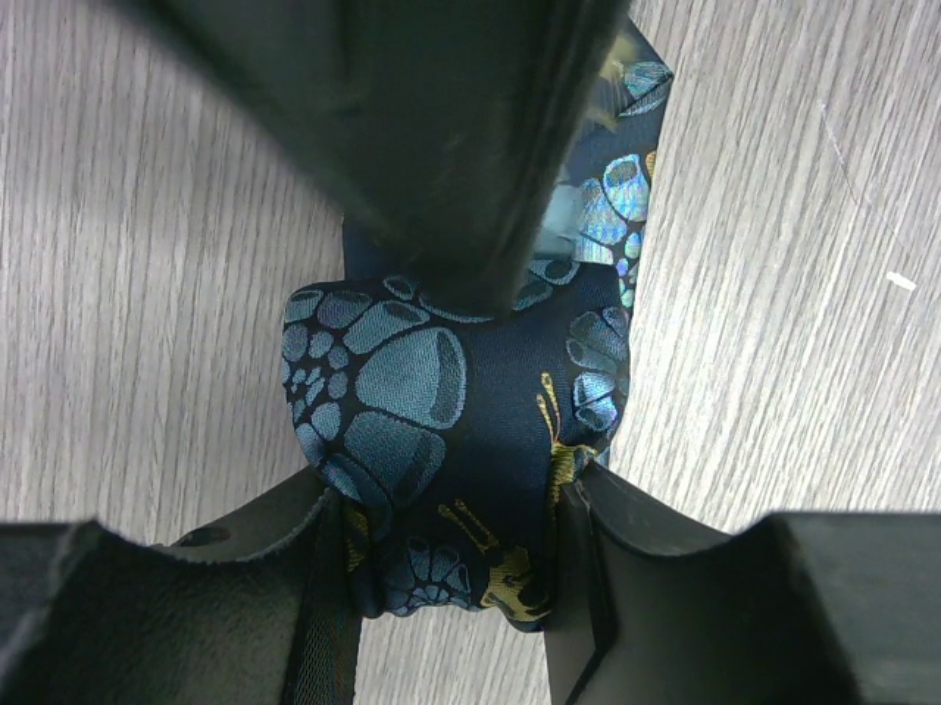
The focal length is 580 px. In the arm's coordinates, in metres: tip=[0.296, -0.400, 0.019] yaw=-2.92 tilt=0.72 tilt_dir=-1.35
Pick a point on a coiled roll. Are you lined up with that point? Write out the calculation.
Coiled roll: pixel (441, 425)
Spot straight below the gripper: (458, 426)
Gap right in the image: about -0.002 m
Gap up in the image: about 0.017 m
Image right, in the arm's axes = (cos(yaw), sin(yaw)) = (cos(-2.92), sin(-2.92)) = (-0.976, -0.220)
Image up, in the arm's axes = (-sin(yaw), cos(yaw)) = (0.220, -0.976)
Move = gap right * image right + gap up * image up = -0.002 * (-0.976, -0.220) + 0.017 * (0.220, -0.976) = (0.006, -0.016) m
New position = tip + move = (0.296, -0.400) + (0.006, -0.016) = (0.302, -0.416) m
Length of the move = sqrt(0.006^2 + (-0.016)^2) = 0.017 m
Lined up (within 0.02 m)? 0.017 < 0.02, so yes
